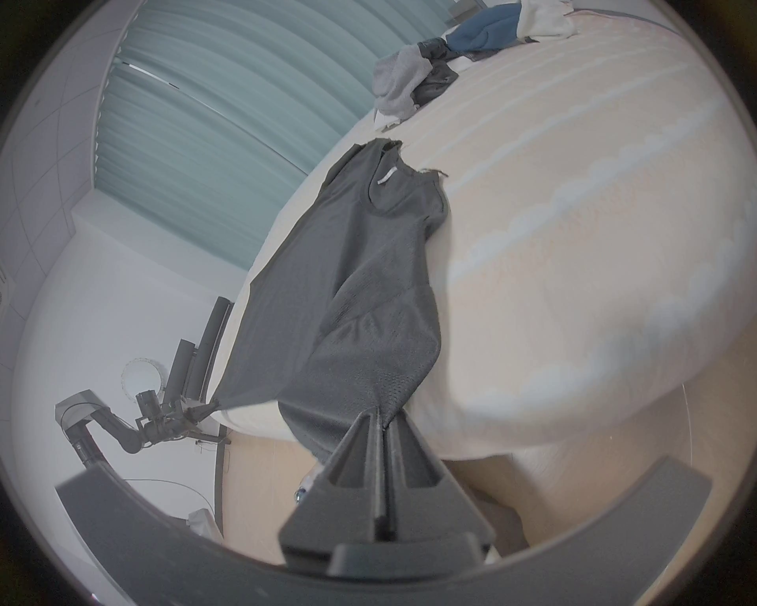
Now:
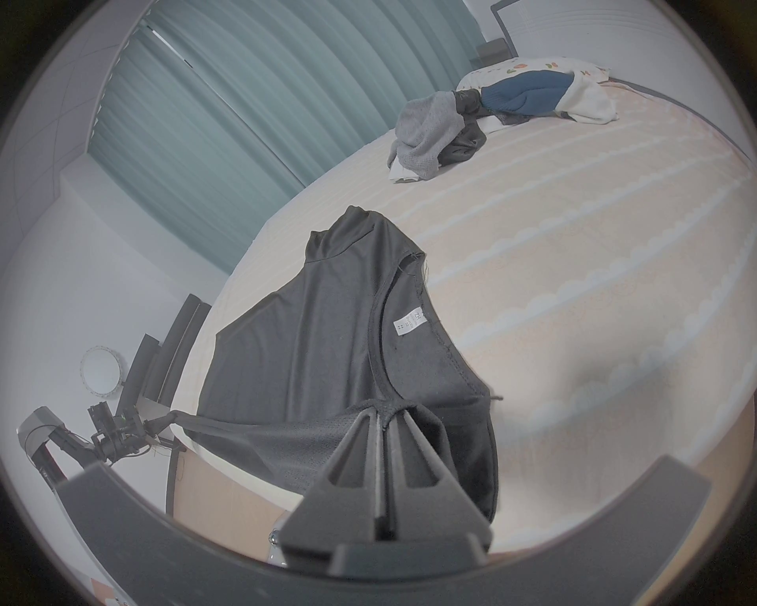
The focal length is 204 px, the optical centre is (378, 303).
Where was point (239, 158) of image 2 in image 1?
[241, 159]
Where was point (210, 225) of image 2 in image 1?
[226, 228]
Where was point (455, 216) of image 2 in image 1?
[428, 131]
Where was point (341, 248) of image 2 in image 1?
[337, 192]
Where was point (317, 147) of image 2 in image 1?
[313, 133]
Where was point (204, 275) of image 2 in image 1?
[228, 277]
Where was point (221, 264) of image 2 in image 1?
[243, 265]
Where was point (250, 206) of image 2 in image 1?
[261, 202]
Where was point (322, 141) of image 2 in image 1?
[317, 126]
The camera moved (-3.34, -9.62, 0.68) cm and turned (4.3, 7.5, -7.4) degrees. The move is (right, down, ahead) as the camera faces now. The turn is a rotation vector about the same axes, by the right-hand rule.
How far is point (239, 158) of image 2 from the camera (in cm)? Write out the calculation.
In image 1: (241, 159)
Lens distortion: too large to triangulate
Depth ≈ 120.8 cm
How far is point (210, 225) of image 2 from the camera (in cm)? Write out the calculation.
In image 1: (226, 228)
Lens distortion: too large to triangulate
Depth ≈ 166.1 cm
